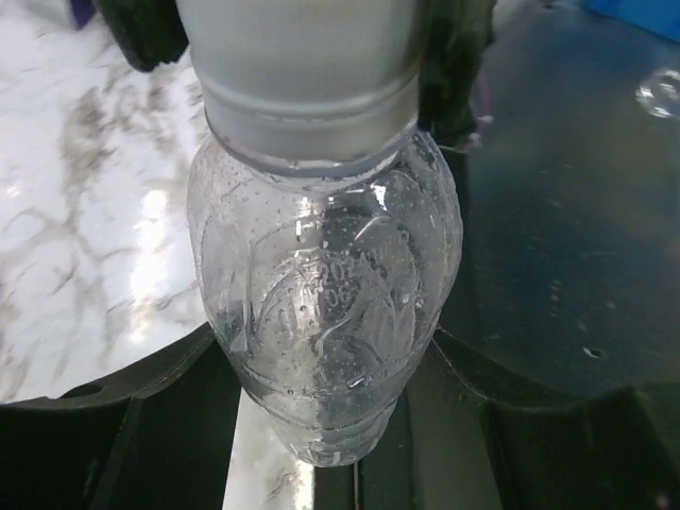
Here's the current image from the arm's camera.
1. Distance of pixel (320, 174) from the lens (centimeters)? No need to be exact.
Roughly 6 centimeters.
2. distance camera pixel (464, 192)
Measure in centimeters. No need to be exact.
About 46 centimeters.
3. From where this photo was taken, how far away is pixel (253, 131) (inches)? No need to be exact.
Around 2 inches.
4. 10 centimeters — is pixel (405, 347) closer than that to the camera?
yep
